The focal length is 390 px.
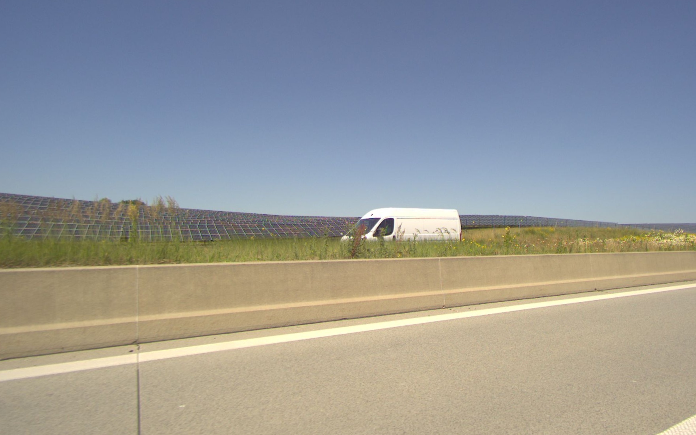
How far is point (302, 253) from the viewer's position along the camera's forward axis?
7100 millimetres

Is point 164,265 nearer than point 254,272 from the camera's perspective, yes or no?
Yes

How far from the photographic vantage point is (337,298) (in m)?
6.21

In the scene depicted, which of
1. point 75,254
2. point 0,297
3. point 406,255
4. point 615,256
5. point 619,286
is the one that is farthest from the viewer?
point 615,256

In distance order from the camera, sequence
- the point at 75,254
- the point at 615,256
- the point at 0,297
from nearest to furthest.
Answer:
the point at 0,297 < the point at 75,254 < the point at 615,256

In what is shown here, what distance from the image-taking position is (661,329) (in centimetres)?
555

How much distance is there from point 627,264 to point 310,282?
9.57 m

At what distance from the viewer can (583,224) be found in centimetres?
5425

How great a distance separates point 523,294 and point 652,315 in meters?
2.31

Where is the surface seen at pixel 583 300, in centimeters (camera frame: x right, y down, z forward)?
(477, 162, 763)

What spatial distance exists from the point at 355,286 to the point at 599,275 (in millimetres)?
7307

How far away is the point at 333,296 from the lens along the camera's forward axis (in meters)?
6.20

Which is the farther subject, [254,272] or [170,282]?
[254,272]

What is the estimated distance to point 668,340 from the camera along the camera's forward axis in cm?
500

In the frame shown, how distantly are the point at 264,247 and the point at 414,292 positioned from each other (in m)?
3.28

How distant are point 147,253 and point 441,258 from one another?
494cm

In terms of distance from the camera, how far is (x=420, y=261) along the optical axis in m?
7.10

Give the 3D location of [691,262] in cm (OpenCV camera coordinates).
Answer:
(709, 89, 772)

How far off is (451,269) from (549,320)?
1966mm

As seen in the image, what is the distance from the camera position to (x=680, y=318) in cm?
618

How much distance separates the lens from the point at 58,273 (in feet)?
15.0

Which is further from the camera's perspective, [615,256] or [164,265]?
[615,256]

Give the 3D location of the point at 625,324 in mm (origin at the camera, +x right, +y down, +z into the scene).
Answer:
(4285, 1582, 5802)
